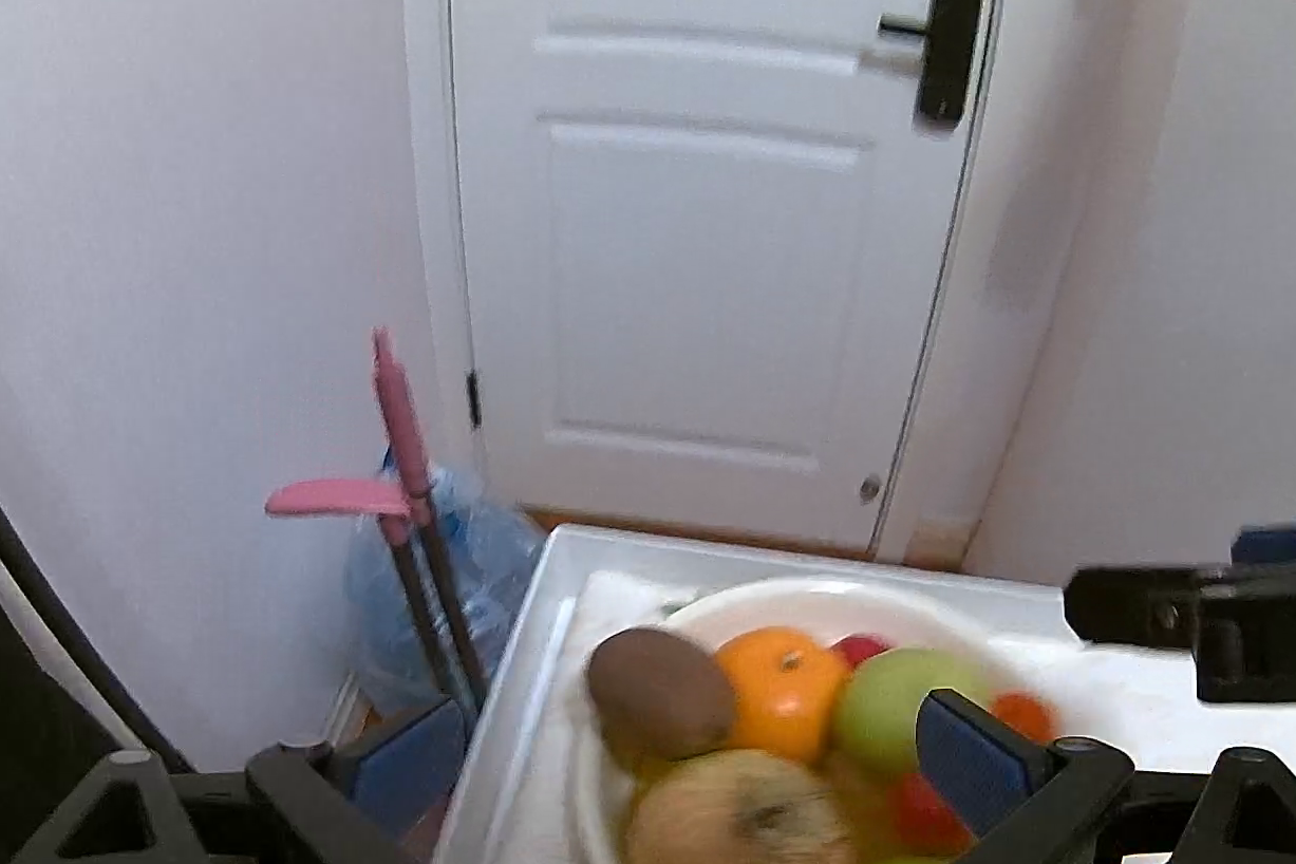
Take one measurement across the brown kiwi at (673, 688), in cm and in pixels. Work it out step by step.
True size ≈ 4.5 cm
Endpoints: (597, 713), (723, 672)
Size in the image = √((723 - 597)² + (713 - 672)²) = 133 px
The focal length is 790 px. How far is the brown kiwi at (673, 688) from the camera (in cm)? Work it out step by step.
Distance from the camera = focal length · true size / size in the image = 790 · 4.5 / 133 = 26.7 cm
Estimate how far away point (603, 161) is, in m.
1.08
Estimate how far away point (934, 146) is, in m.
1.00
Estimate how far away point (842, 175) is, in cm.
105.5
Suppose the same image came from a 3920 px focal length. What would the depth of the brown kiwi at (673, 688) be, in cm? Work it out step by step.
Distance from the camera = focal length · true size / size in the image = 3920 · 4.5 / 133 = 132.6 cm
